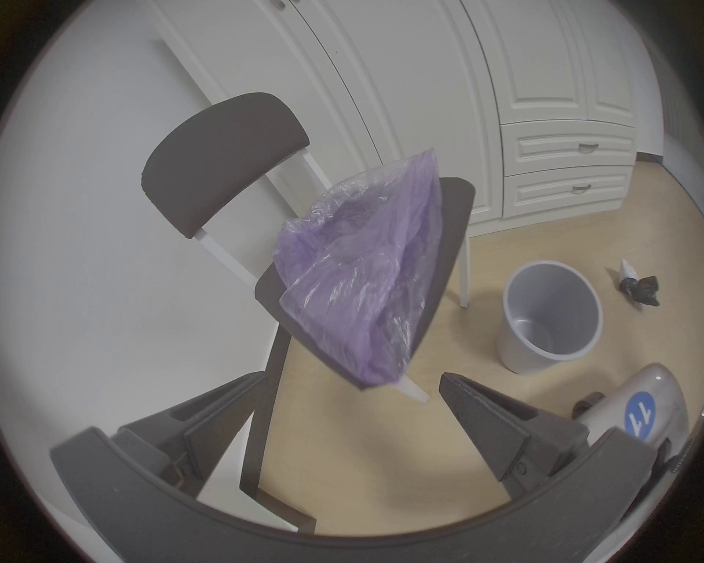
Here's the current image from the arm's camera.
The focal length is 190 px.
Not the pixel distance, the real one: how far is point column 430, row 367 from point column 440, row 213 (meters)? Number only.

0.466

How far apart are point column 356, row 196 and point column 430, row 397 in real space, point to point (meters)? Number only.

0.559

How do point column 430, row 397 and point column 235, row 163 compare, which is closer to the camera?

point column 235, row 163

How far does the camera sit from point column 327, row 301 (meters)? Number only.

0.174

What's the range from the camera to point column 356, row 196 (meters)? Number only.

0.361

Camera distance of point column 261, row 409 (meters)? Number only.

0.625

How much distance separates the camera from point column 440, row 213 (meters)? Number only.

0.251

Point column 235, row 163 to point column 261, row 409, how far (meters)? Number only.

0.823

